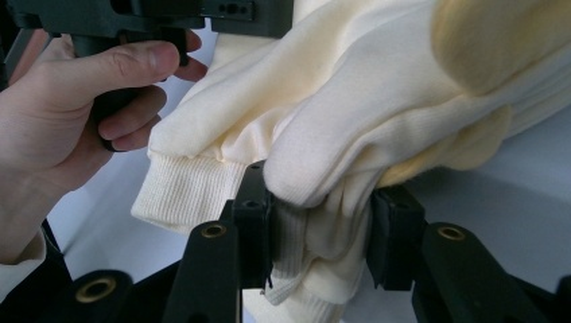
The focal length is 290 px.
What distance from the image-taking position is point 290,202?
82mm

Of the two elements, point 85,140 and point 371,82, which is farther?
point 85,140

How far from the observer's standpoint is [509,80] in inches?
2.92

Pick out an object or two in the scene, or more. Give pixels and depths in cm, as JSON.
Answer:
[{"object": "ribbed cuff", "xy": [185, 193], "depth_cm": 12.2}]

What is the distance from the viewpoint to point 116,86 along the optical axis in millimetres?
153

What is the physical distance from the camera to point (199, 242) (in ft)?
0.22

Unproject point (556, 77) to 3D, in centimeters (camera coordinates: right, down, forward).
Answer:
(7.4, -2.3, 7.9)

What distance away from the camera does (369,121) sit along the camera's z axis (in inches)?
2.90

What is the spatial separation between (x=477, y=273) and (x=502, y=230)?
0.07m

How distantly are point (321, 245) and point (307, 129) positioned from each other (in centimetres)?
3.4

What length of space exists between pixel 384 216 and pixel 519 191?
6.6 centimetres

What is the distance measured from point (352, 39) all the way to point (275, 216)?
62mm

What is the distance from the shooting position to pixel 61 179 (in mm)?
191

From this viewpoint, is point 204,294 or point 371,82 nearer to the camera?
point 204,294

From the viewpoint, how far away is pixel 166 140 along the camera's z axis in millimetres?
122

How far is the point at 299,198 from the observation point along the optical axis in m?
0.08

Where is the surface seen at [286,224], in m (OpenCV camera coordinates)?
(0.000, 0.018, 0.083)

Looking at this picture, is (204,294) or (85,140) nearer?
(204,294)
